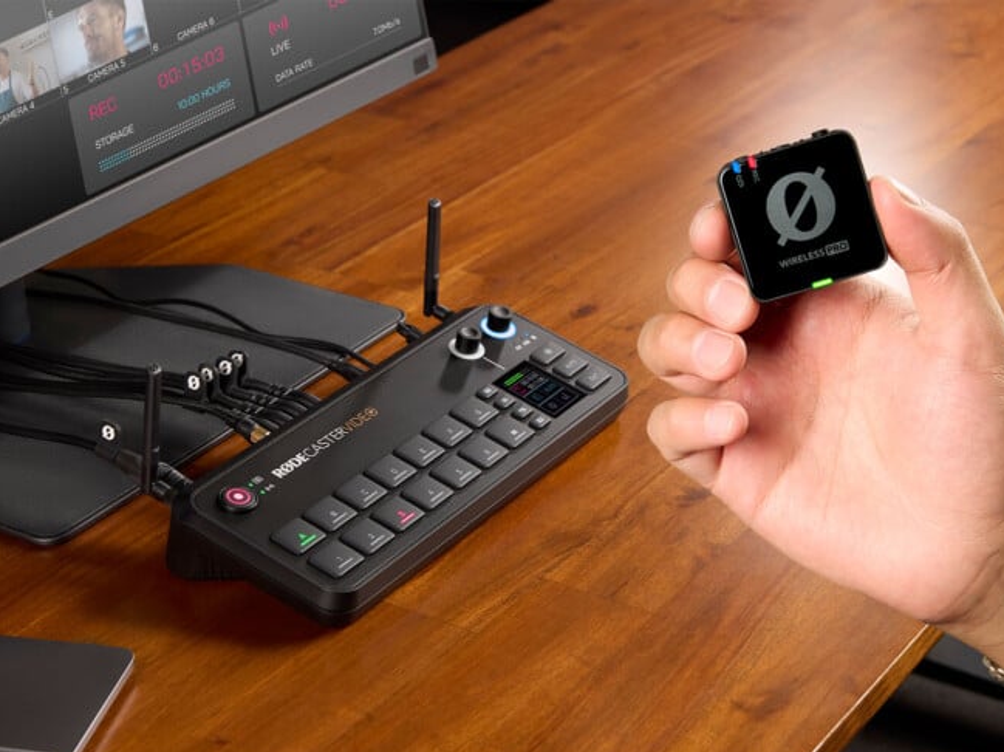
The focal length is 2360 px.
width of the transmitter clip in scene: 4.4 cm
